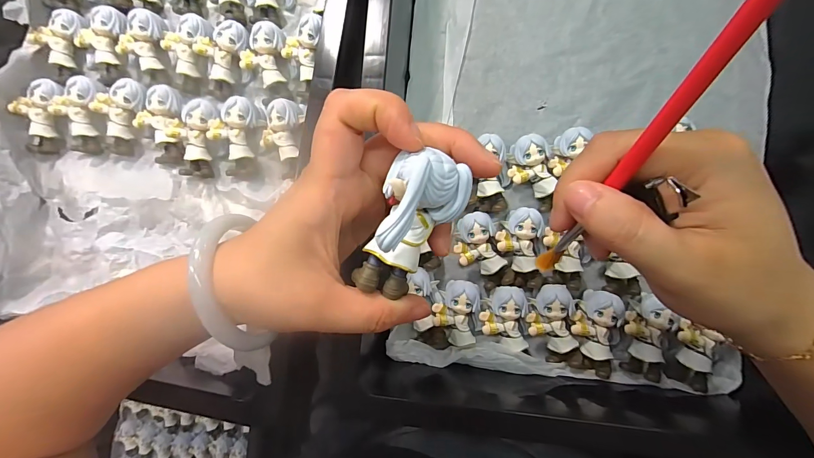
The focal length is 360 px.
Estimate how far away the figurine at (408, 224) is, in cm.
13.4
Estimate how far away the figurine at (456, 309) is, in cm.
28.3
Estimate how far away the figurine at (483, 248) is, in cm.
28.6
